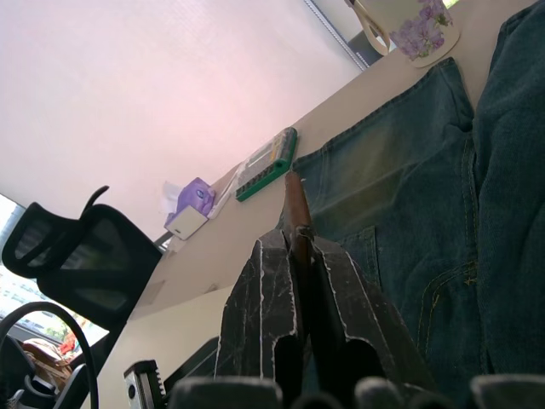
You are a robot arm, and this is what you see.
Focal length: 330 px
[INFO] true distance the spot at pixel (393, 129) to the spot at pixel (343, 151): 84 mm.
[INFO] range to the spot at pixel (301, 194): 102 mm.
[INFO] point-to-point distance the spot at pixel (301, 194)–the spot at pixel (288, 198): 5 mm.
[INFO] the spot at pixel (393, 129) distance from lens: 392 mm.
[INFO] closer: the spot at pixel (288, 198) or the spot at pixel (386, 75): The spot at pixel (288, 198).
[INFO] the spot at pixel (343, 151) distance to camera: 462 mm.
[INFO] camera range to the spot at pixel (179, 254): 774 mm.
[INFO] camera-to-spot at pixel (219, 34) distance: 855 mm.
